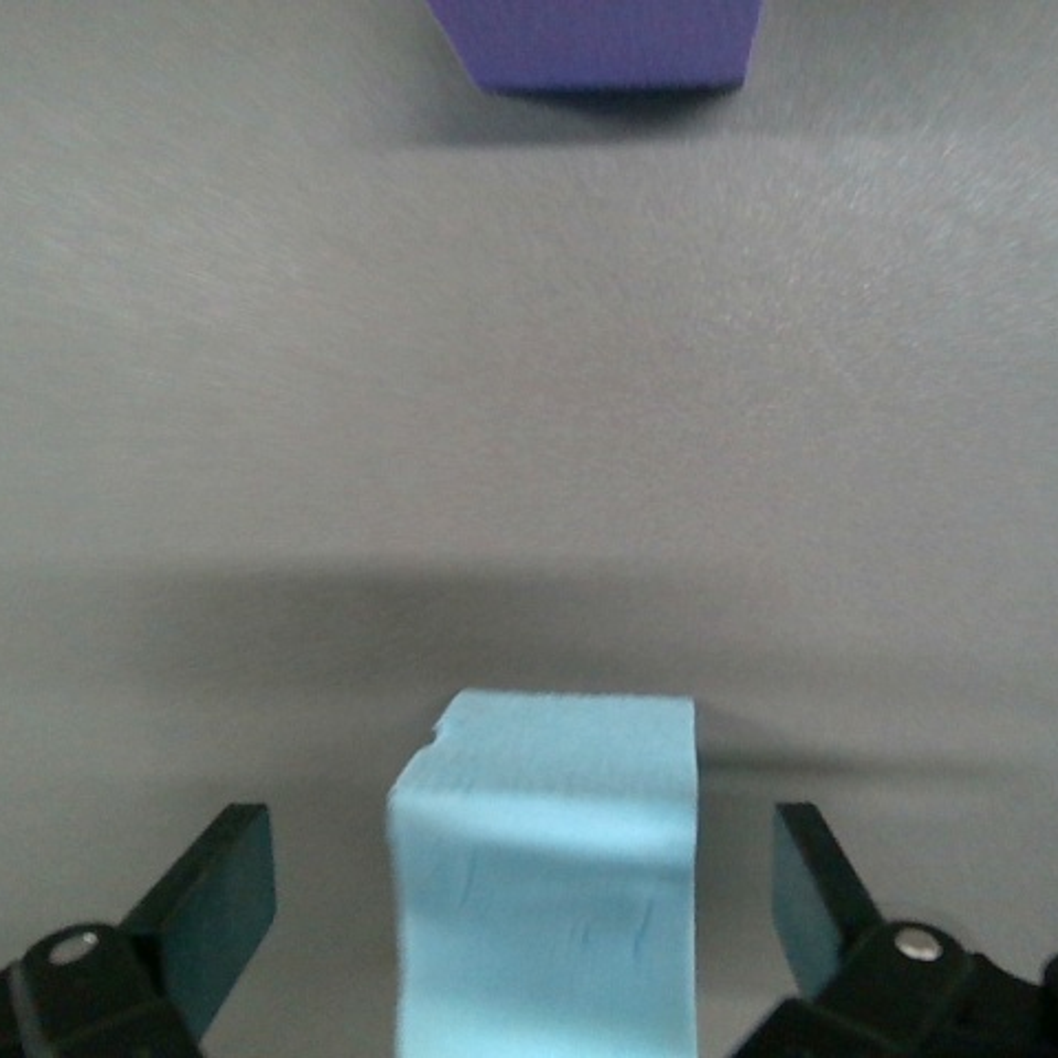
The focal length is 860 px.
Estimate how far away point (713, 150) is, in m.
0.193
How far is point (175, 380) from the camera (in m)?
0.214
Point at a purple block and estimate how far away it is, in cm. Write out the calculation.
Pixel: (602, 40)
Edge pixels: (452, 47), (750, 47)
Size in the image = 750 - 452 = 298 px
Actual size ≈ 6.1 cm
Depth = focal length * actual size / size in the image = 860 * 6.1 / 298 = 17.6 cm
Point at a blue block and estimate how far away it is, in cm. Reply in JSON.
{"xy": [549, 871], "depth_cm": 15.3}
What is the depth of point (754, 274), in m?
0.195
